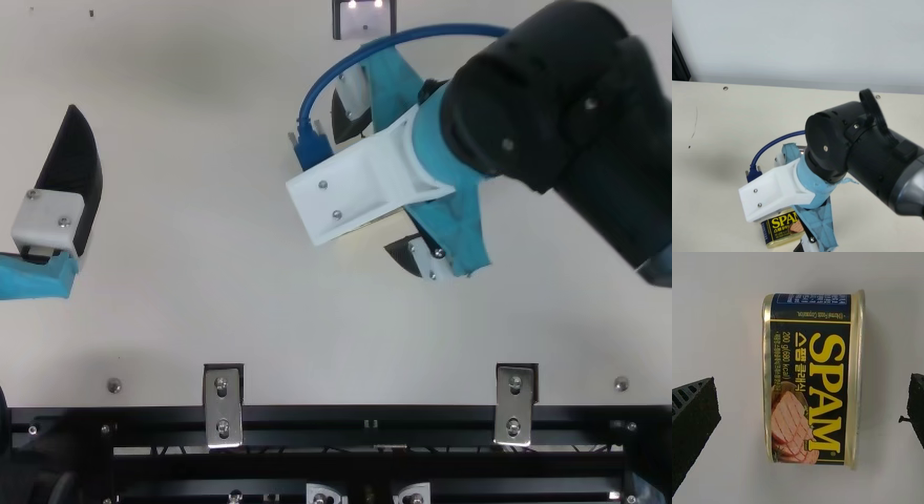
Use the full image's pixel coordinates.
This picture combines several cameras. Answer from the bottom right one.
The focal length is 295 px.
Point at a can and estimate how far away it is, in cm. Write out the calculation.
Pixel: (829, 335)
Endpoints: (812, 294), (812, 464)
Size in pixels = 464 − 294 = 170 px
Actual size ≈ 9.1 cm
Distance = focal length × actual size / size in pixels = 295 × 9.1 / 170 = 15.8 cm
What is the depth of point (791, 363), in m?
0.15
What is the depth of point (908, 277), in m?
0.19
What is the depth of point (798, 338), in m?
0.15
